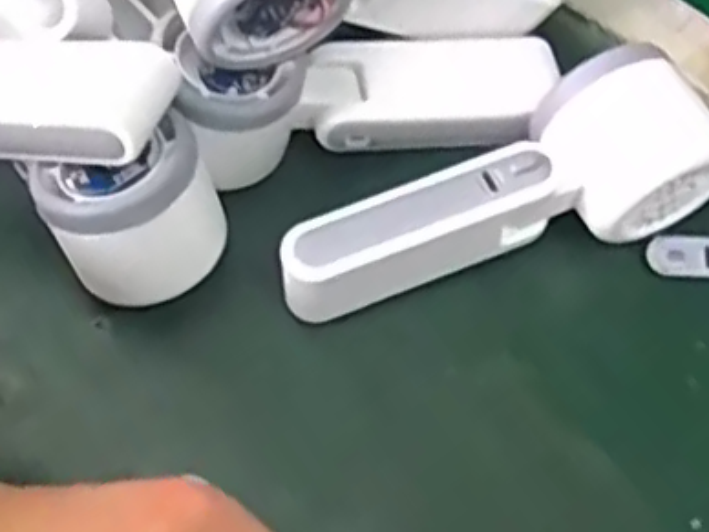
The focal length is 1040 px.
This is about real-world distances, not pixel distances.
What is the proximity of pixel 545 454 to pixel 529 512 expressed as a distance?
21 millimetres

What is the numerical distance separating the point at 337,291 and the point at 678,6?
221 mm

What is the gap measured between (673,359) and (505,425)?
68mm

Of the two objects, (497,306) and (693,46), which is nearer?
(497,306)

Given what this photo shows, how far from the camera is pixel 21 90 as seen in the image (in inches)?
13.63

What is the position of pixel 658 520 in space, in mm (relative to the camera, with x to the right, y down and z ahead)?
(101, 85, 356)

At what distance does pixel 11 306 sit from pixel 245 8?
14.0cm

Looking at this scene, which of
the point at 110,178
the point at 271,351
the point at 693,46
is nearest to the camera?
the point at 110,178

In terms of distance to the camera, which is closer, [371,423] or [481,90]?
[371,423]

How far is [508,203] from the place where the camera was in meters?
0.363

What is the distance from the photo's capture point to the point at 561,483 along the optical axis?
0.361 m

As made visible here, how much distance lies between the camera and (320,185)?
407 mm

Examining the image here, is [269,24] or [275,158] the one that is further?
[275,158]

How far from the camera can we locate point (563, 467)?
0.364 metres

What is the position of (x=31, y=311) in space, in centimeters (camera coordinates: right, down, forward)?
(-12.0, 1.7, 37.8)

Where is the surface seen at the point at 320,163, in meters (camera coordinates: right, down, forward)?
(-0.014, -0.040, 0.409)

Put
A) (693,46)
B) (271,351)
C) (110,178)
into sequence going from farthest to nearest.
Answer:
(693,46), (271,351), (110,178)

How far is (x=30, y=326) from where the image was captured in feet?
1.231

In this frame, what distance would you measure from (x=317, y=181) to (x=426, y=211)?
0.064 m

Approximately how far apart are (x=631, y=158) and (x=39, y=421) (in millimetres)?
229

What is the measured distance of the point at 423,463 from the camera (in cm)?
36.7

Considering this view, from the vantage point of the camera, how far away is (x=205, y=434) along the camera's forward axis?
0.368 metres

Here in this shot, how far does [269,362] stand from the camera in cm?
37.9
